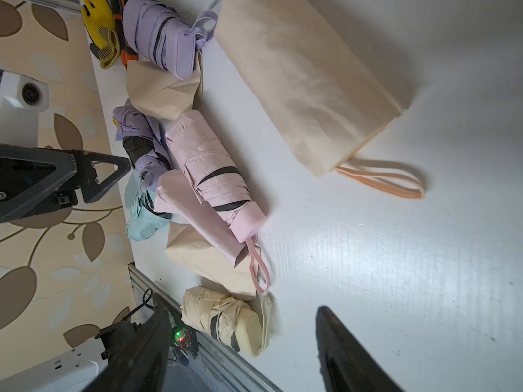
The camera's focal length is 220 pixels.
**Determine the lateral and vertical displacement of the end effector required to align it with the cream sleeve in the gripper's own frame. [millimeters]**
46 mm right, 86 mm up

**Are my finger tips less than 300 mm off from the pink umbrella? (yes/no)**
yes

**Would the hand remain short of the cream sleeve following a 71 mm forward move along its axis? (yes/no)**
yes

